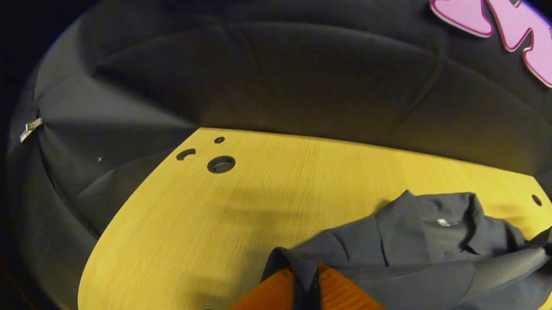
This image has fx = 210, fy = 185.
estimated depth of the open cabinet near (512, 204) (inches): open cabinet not visible
